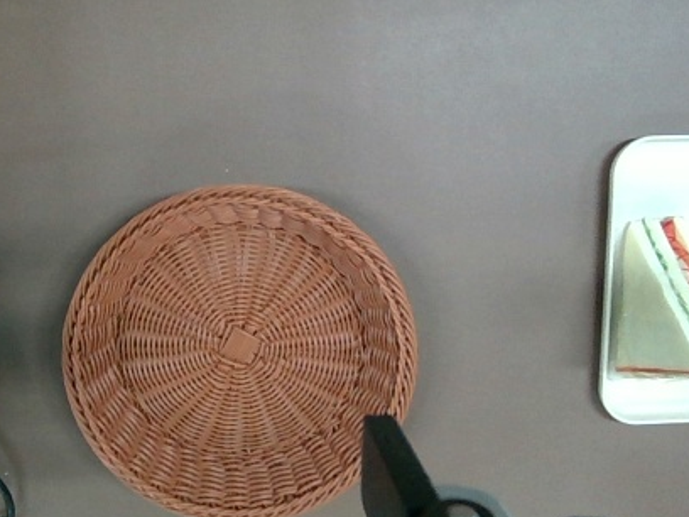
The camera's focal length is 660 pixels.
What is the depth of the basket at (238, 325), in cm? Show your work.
Real size ≈ 29.2 cm
Edge pixels: (133, 488), (342, 214)
Size in pixels = sqrt((342 - 133)^2 + (488 - 214)^2) = 345 px
Depth = focal length * real size / size in pixels = 660 * 29.2 / 345 = 55.9 cm
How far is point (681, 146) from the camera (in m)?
0.573
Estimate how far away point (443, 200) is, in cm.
58.0
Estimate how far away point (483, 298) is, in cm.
59.3
